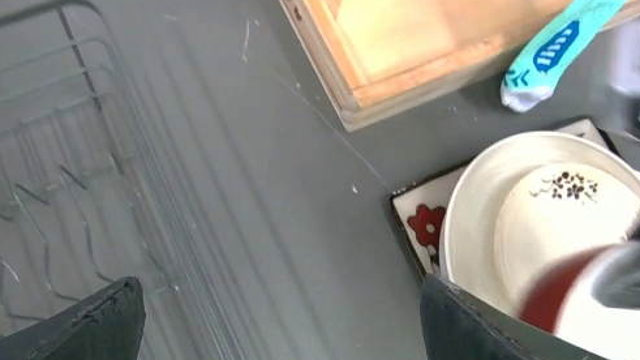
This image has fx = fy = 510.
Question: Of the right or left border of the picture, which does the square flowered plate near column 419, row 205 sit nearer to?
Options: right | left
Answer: right

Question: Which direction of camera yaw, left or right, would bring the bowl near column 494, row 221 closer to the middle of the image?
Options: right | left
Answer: right

